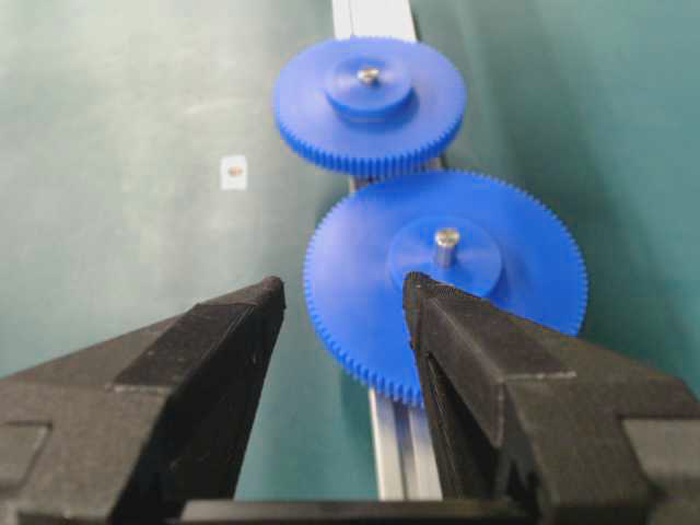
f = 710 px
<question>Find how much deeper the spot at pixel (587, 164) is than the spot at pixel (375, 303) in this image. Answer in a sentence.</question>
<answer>The spot at pixel (587, 164) is farther from the camera than the spot at pixel (375, 303) by 12.0 centimetres.</answer>
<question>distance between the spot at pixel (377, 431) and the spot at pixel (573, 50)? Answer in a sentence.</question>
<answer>In the real scene, the spot at pixel (377, 431) and the spot at pixel (573, 50) are separated by 34.4 centimetres, point to point.</answer>
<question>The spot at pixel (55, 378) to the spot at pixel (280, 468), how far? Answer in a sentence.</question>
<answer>The direct distance between the spot at pixel (55, 378) and the spot at pixel (280, 468) works out to 28.3 centimetres.</answer>
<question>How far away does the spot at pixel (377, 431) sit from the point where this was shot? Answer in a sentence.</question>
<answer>Seen from the camera, the spot at pixel (377, 431) lies at a depth of 35.6 centimetres.</answer>
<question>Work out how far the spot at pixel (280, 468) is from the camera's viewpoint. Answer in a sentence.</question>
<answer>Relative to the camera, the spot at pixel (280, 468) sits at a depth of 35.7 centimetres.</answer>
